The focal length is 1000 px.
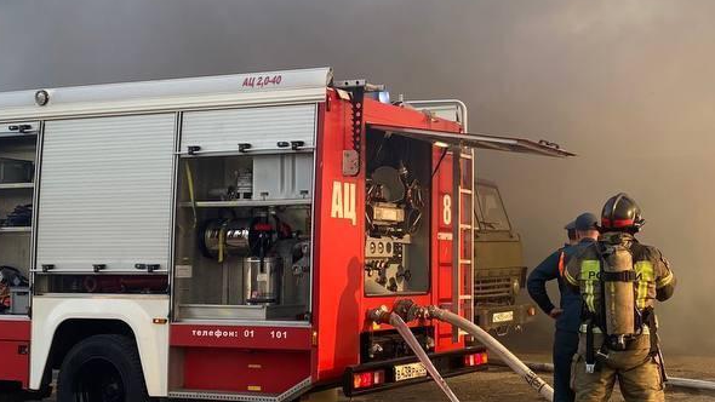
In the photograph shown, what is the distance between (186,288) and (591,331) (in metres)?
3.00

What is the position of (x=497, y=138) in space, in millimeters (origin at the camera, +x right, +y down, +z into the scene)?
(990, -440, 6968)

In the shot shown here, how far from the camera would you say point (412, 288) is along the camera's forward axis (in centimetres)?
782

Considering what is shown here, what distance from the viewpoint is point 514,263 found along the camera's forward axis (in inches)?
461

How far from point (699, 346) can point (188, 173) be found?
383 inches

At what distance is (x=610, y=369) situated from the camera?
5.47 metres

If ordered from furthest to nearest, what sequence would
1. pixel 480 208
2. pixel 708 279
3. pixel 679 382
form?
pixel 708 279
pixel 480 208
pixel 679 382

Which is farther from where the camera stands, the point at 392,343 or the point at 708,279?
the point at 708,279

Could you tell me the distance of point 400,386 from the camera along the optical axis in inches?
273

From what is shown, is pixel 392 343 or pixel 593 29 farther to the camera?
pixel 593 29

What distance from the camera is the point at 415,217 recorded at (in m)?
7.85

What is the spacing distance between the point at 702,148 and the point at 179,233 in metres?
10.5

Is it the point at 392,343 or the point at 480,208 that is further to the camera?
the point at 480,208

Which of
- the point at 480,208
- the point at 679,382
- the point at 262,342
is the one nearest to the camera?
the point at 262,342

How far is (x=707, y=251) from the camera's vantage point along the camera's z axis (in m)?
15.4

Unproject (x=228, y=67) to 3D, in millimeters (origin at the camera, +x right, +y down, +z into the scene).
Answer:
(-2122, -2226, 16854)

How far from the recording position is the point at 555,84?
15.8 meters

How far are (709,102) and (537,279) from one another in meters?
9.45

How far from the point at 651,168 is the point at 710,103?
5.12 ft

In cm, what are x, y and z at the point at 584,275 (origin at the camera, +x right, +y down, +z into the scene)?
(130, 43, 560)

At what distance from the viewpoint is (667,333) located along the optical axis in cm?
1524

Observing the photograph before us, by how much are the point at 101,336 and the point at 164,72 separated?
34.2 ft

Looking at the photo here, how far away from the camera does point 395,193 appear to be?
25.6ft
